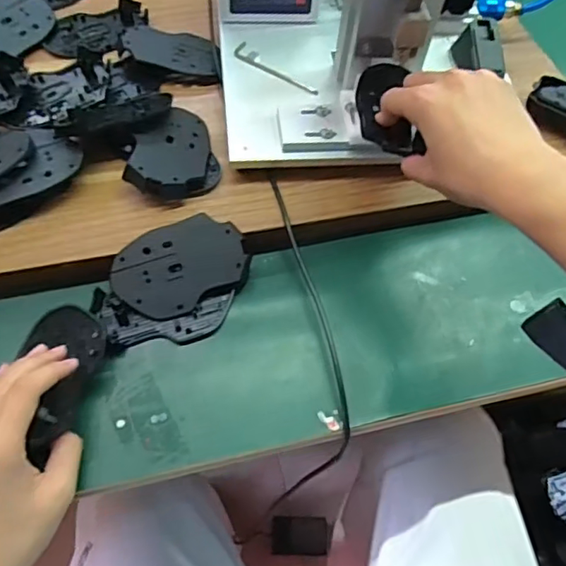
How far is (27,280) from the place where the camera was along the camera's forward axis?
0.45 meters

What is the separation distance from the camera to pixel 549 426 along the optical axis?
33.82 inches

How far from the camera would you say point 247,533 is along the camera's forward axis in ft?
3.27

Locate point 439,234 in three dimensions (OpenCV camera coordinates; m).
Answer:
(0.151, -0.047, 0.534)

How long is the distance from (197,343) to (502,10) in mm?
492

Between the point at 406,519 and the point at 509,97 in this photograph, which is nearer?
the point at 509,97

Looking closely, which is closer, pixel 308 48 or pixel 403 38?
pixel 403 38

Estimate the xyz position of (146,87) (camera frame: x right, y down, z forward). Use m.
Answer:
(-0.141, -0.202, 0.572)

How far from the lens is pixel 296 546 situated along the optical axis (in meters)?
1.02

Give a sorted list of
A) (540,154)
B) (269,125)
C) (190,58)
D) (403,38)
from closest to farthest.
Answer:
(540,154), (403,38), (269,125), (190,58)

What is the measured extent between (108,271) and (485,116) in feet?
1.03

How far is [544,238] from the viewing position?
0.34 m

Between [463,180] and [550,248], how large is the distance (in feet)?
0.24

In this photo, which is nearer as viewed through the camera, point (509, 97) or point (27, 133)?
point (509, 97)

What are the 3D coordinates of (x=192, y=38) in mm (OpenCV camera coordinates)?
(-97, -262, 594)

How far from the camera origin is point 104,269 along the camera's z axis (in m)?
0.46

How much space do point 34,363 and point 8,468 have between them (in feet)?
0.26

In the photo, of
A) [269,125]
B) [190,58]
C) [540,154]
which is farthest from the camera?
[190,58]

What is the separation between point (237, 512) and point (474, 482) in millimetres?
560

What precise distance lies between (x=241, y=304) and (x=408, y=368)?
15.3cm

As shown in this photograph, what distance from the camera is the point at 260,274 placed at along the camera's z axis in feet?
1.63

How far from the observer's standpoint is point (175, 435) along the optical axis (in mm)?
417

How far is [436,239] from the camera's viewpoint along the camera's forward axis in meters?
0.53
